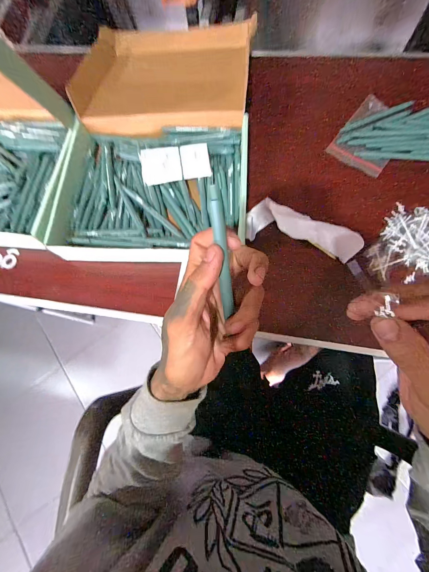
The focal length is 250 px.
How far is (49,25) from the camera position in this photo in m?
0.670

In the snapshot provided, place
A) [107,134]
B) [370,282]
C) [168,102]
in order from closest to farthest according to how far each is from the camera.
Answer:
[370,282], [107,134], [168,102]

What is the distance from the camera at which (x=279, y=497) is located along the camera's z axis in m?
0.360

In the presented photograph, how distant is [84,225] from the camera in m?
0.427

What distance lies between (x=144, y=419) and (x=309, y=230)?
345 mm

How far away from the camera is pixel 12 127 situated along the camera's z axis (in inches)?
18.12

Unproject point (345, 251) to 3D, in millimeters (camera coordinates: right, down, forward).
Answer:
(203, -54, 391)

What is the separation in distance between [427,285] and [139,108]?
2.057 feet

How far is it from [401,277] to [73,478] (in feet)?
1.951

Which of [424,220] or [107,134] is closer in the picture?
[424,220]

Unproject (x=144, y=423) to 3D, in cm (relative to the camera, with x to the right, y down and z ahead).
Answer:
(-6.8, 13.2, 24.2)

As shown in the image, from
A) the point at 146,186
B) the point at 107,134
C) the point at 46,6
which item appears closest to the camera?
the point at 146,186

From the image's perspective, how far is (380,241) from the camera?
1.325 ft

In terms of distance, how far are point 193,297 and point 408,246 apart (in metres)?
0.389

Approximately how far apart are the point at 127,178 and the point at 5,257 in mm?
251

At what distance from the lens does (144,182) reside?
0.431m

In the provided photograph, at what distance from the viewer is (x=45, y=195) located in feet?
1.358

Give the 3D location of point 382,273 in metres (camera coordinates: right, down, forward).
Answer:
(0.259, -0.019, 0.390)

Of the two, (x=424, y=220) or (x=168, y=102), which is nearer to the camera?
(x=424, y=220)

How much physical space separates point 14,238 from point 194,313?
40.4 cm

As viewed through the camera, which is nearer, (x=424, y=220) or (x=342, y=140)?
(x=424, y=220)

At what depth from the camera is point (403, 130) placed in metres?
0.450

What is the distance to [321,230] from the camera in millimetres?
393
